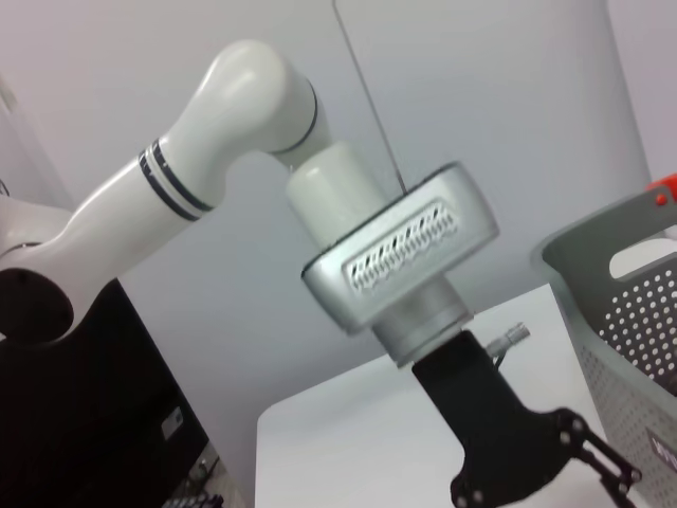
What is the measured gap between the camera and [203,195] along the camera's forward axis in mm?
478

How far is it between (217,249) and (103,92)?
0.24 m

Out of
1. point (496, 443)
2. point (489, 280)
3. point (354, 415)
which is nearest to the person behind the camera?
point (496, 443)

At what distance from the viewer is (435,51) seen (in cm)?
80.9

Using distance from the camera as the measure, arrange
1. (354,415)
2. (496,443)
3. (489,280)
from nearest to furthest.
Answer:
(496,443) < (354,415) < (489,280)

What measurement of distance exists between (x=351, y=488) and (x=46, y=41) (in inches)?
24.92

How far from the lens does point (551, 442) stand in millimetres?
403

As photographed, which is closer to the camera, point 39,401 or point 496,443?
point 496,443

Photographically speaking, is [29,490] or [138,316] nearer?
[29,490]

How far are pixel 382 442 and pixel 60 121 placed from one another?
22.09 inches

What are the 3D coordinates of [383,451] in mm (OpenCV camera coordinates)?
(41, 206, 684)

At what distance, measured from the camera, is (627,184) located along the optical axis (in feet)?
2.88

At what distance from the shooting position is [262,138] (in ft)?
1.49

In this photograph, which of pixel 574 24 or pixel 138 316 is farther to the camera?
pixel 138 316

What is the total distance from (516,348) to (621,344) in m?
0.21

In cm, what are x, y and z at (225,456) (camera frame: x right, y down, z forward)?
(-18.1, 30.3, 98.1)

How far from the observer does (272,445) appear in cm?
79.0

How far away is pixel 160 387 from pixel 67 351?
18.0 centimetres

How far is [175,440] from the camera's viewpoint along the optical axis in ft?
3.34

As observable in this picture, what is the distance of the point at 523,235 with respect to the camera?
0.91m

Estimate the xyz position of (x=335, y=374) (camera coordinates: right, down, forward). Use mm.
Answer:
(-13, 172, 947)

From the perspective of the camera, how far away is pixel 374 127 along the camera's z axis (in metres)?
0.84

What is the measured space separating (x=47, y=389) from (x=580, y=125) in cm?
77.3
